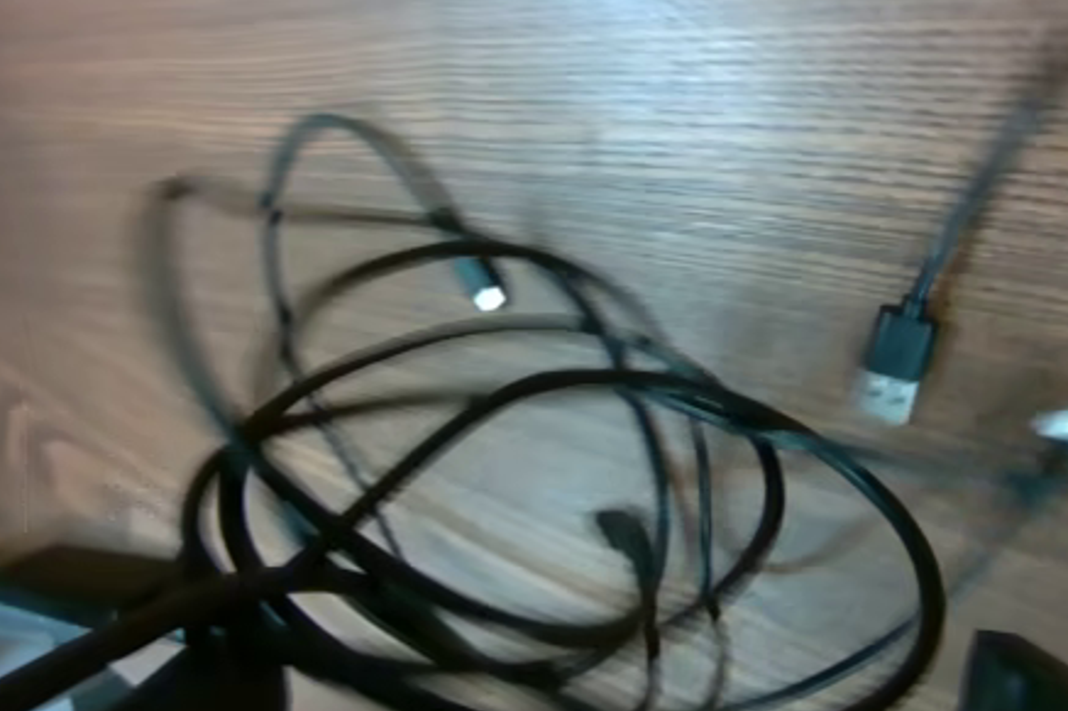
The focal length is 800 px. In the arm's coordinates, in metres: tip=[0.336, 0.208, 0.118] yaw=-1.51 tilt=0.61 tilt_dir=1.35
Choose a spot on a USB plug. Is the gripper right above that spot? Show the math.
USB plug: pixel (898, 355)
Going straight down, the gripper lands at: (923, 408)
Offset right in the image ≈ -0.006 m
Offset up in the image ≈ 0.013 m
Image right, in the arm's axes = (cos(yaw), sin(yaw)) = (cos(-1.51), sin(-1.51)) = (0.061, -0.998)
Image up, in the arm's axes = (-sin(yaw), cos(yaw)) = (0.998, 0.061)
Move = offset right · image right + offset up · image up = -0.006 · (0.061, -0.998) + 0.013 · (0.998, 0.061) = (0.013, 0.007) m
New position = tip + move = (0.336, 0.208) + (0.013, 0.007) = (0.349, 0.215) m
Length of the move = √(0.013² + 0.007²) = 0.015 m
Lined up (within 0.02 m)? 0.015 < 0.02, so yes
